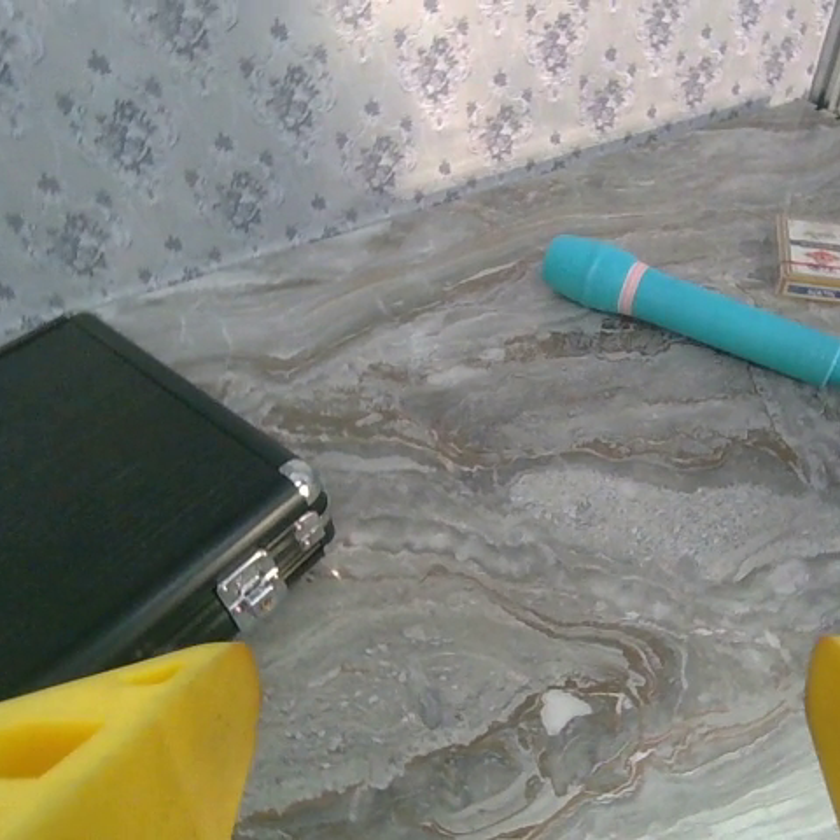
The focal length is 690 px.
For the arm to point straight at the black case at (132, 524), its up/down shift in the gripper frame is 9.0 centimeters down.
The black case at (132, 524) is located 25.3 centimeters from the end effector's fingertips.
